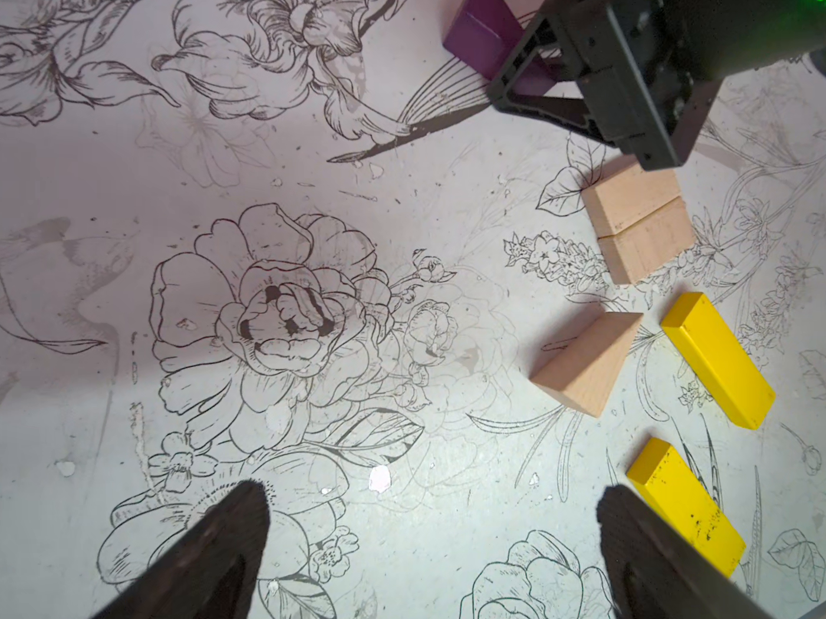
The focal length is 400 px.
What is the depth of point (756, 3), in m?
0.115
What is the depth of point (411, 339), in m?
0.205
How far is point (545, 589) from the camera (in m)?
0.223
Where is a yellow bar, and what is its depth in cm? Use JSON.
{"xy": [693, 324], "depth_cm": 24.6}
